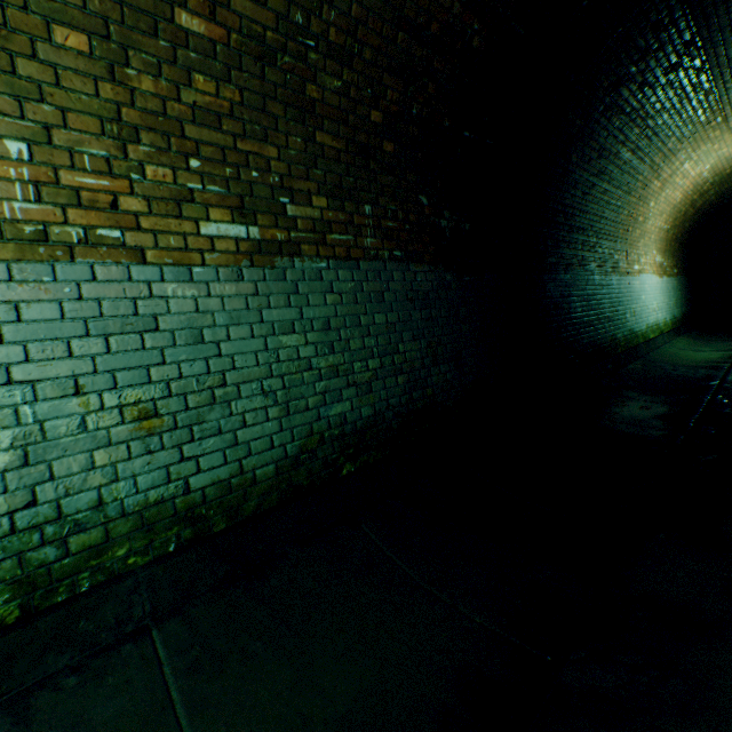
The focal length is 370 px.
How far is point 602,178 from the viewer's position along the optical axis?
6.41 m

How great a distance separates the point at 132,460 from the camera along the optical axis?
6.25 ft

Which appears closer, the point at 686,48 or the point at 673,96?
the point at 686,48

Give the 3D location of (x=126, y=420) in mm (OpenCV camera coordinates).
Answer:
(-1247, 283, 1904)

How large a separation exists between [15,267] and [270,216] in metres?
1.39

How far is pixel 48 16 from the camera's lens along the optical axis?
1706 mm

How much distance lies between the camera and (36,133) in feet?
5.65

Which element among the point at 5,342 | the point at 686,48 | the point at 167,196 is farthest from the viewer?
the point at 686,48

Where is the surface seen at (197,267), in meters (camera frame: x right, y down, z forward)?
(-1.01, -0.59, 2.19)

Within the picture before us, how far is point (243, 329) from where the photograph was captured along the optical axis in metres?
2.35

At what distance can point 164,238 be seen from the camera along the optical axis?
2.08 m

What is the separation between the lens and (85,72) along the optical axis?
1823 mm

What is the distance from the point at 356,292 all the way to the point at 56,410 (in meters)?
2.04

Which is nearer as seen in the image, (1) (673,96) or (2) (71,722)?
(2) (71,722)

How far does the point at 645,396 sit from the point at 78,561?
22.5 feet

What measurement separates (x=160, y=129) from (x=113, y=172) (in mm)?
381

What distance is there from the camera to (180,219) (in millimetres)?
2135

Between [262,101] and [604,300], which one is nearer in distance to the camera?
[262,101]

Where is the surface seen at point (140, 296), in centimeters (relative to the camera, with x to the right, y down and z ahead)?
(-122, -38, 198)

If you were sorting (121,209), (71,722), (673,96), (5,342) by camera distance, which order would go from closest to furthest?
(71,722) → (5,342) → (121,209) → (673,96)

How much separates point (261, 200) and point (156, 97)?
737 millimetres

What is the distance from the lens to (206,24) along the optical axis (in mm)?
2107

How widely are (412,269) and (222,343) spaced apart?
1958 millimetres
